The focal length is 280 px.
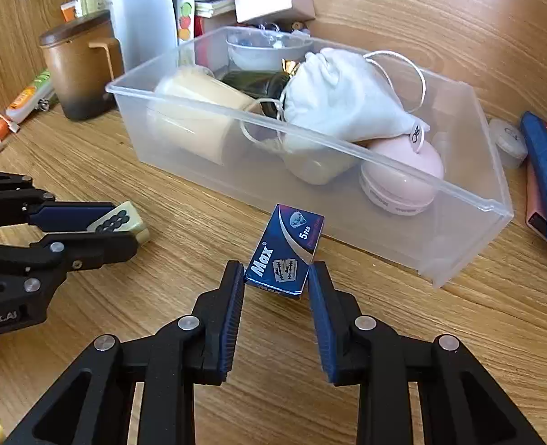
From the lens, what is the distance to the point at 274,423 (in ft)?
0.37

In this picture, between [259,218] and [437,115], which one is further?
[437,115]

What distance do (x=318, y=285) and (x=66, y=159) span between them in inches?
10.41

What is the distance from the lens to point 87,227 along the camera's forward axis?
0.14 meters

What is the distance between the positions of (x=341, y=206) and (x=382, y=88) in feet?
0.28

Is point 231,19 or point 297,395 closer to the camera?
point 297,395

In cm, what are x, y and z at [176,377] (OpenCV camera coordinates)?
(-2.4, 3.9, 5.9)

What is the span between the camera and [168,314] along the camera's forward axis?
144 millimetres

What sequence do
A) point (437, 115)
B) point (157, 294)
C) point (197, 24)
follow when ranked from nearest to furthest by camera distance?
point (157, 294), point (437, 115), point (197, 24)

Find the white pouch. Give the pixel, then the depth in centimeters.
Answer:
(341,100), 16.8 centimeters

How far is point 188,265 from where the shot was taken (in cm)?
16.3

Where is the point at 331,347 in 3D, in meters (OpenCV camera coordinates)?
(0.017, 0.036, 0.073)

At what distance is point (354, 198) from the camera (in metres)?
0.14

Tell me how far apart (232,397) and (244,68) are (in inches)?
12.02

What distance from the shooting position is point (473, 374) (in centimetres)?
5.2

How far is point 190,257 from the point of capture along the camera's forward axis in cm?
16.7

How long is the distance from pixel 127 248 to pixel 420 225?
157 millimetres

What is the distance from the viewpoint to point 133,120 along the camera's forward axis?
174 millimetres
